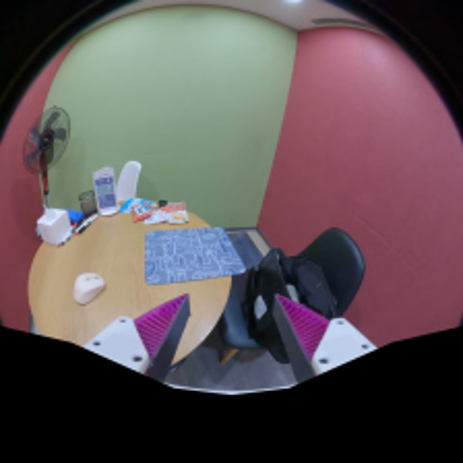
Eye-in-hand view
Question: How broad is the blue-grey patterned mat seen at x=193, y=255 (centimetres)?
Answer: about 29.4 cm

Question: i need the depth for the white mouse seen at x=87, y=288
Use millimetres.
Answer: about 325 mm

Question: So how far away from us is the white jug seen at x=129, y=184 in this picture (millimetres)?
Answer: about 1047 mm

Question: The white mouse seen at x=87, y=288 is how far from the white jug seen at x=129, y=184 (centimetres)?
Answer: about 91.2 cm

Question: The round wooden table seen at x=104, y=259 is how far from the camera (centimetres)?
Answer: about 46.4 cm

